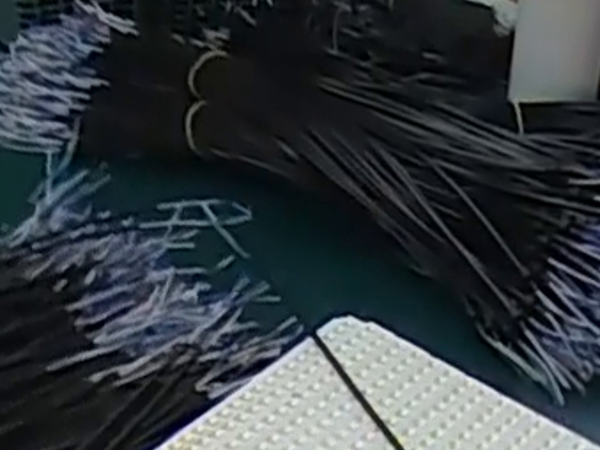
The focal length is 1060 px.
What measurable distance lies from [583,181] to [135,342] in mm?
244

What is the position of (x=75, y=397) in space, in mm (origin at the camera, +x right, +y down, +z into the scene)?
(-96, 74, 465)

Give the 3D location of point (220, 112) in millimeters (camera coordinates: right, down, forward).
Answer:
(-49, -70, 657)

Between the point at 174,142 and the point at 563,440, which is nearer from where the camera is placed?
the point at 563,440

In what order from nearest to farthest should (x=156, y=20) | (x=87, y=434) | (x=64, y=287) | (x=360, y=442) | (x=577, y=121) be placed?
1. (x=360, y=442)
2. (x=87, y=434)
3. (x=64, y=287)
4. (x=577, y=121)
5. (x=156, y=20)

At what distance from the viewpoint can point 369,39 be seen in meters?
0.809

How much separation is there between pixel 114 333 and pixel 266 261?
0.094m

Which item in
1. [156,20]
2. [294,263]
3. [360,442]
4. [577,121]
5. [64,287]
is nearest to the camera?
[360,442]

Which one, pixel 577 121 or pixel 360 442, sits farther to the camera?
pixel 577 121

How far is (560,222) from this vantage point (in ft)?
1.728

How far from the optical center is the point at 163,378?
1.601 feet

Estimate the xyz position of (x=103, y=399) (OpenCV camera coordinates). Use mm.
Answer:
(-85, 75, 468)

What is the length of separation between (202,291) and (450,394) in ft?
0.516

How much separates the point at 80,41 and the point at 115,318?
298 mm

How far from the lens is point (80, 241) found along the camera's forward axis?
0.544 meters

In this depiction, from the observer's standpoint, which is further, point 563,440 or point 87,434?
point 87,434

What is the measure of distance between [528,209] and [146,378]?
21.0 cm

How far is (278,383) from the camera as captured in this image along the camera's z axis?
44.7cm

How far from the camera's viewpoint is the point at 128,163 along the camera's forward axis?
0.689m

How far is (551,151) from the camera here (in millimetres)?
600

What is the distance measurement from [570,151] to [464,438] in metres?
0.247

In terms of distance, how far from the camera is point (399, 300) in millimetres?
555

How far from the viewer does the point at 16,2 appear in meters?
0.800
